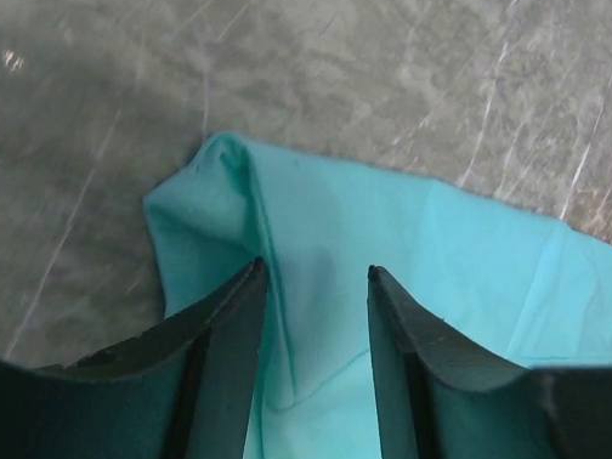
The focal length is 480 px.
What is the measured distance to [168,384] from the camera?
67 millimetres

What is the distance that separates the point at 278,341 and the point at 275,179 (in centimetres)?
6.2

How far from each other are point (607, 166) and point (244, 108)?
31.0 cm

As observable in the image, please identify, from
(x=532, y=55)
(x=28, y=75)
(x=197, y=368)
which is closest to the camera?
(x=197, y=368)

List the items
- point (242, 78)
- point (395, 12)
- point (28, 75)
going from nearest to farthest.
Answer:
point (28, 75) → point (242, 78) → point (395, 12)

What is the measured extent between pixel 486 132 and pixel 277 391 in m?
0.166

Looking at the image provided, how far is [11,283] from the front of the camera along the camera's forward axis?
0.136 meters

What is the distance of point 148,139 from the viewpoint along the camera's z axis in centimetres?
14.7

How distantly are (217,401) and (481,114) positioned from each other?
203 millimetres

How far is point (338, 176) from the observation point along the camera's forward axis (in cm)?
18.8

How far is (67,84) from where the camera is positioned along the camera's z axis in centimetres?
13.1

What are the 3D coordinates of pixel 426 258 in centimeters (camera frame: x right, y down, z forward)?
(6.0, 1.4, 23.2)

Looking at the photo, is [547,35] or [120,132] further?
[547,35]

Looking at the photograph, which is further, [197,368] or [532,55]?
[532,55]

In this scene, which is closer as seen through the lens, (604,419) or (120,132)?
(604,419)

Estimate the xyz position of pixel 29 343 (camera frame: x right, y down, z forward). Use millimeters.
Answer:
(-80, 33, 143)

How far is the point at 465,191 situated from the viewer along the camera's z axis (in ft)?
0.810

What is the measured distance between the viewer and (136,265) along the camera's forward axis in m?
0.155

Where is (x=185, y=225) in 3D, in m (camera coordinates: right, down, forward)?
(-0.039, -0.001, 0.157)

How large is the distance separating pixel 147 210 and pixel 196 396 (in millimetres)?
85

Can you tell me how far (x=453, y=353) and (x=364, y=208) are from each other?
124mm

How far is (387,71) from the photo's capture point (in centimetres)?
19.4

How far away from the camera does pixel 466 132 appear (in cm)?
23.5
